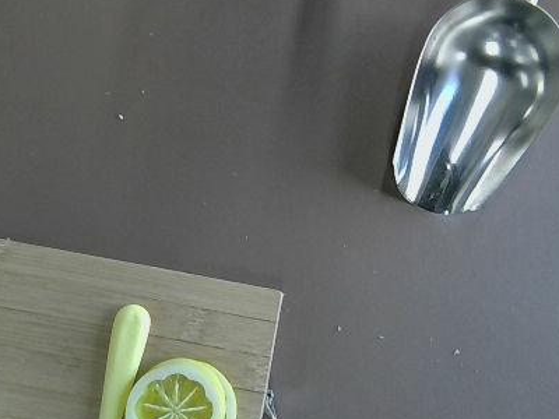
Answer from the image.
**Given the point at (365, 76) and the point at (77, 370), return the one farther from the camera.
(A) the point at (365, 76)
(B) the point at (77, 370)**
(A)

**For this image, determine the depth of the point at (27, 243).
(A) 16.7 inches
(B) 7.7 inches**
(A)

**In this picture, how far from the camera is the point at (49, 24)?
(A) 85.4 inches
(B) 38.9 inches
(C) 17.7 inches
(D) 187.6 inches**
(C)

